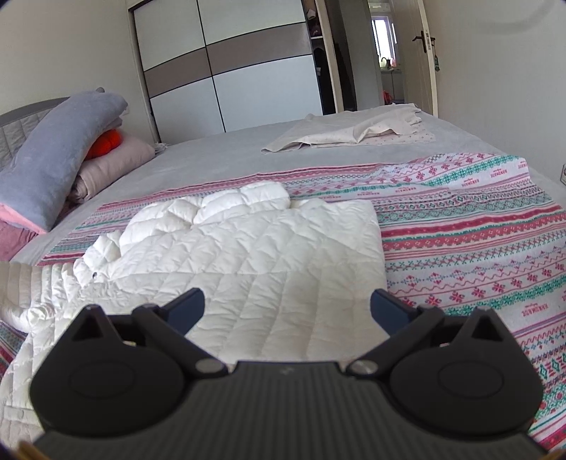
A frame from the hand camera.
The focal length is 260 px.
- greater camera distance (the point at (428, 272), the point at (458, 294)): The point at (428, 272)
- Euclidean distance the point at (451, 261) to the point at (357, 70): 12.4 ft
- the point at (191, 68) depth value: 6.3 ft
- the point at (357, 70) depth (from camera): 10.4 ft
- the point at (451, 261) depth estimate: 0.9 ft
